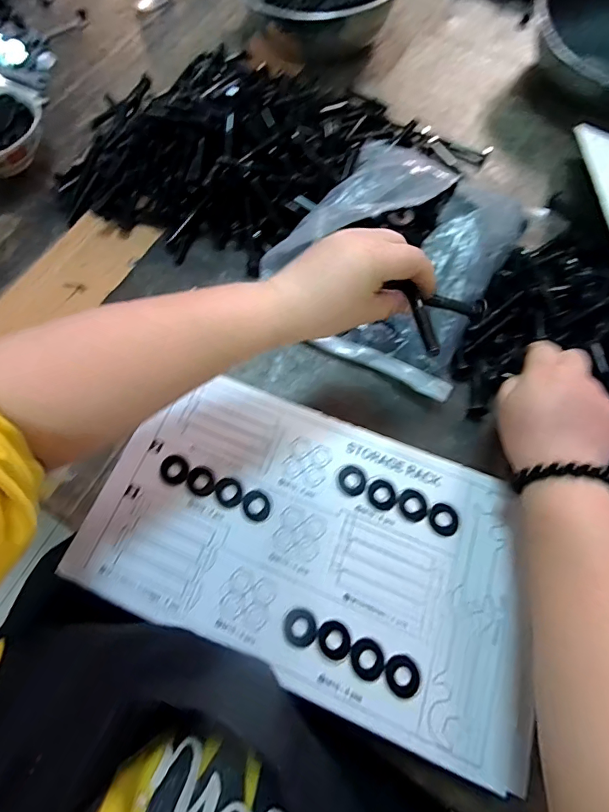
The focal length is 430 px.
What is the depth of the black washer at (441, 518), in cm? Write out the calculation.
Edge pixels: (443, 503), (443, 536)
Real span ≈ 2.6 cm
Apparent span = 536 − 503 = 33 px
Depth = focal length × real span ÷ apparent span = 430 × 2.6 ÷ 33 = 33.9 cm
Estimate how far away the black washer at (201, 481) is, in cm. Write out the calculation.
Edge pixels: (201, 466), (201, 497)
Real span ≈ 2.5 cm
Apparent span = 497 − 466 = 31 px
Depth = focal length × real span ÷ apparent span = 430 × 2.5 ÷ 31 = 34.7 cm
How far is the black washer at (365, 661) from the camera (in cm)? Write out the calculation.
Edge pixels: (367, 637), (367, 681)
Real span ≈ 3.0 cm
Apparent span = 681 − 637 = 44 px
Depth = focal length × real span ÷ apparent span = 430 × 3.0 ÷ 44 = 29.3 cm
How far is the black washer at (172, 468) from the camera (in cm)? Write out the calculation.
Edge pixels: (174, 454), (174, 486)
Real span ≈ 2.6 cm
Apparent span = 486 − 454 = 32 px
Depth = focal length × real span ÷ apparent span = 430 × 2.6 ÷ 32 = 34.9 cm
